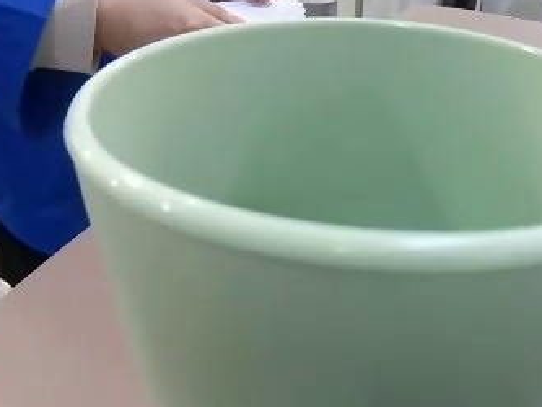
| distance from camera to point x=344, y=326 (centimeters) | 5.1 |
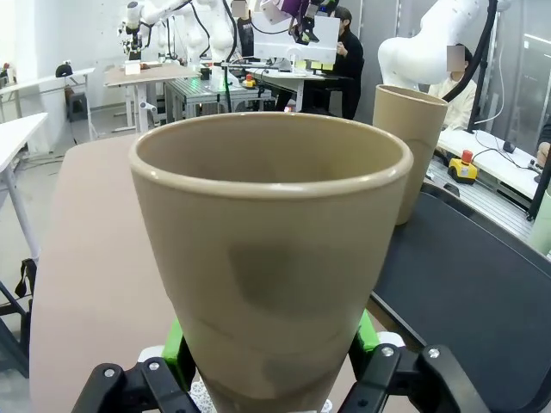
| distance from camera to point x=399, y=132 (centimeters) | 30.3 |
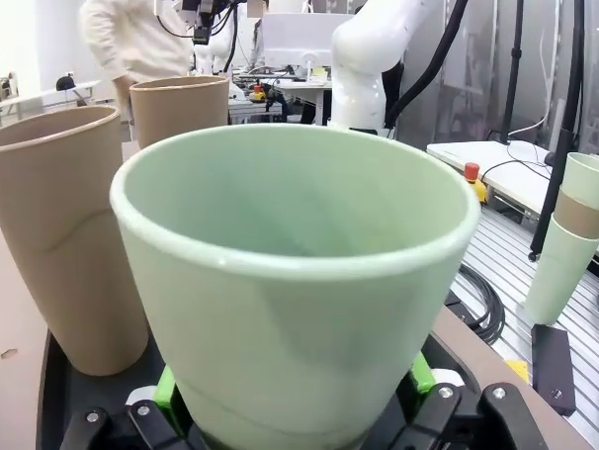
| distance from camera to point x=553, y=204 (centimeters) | 42.8 |
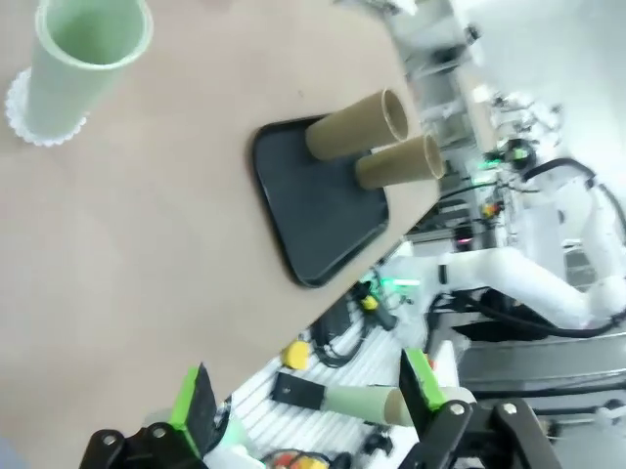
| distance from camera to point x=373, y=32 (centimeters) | 88.9 |
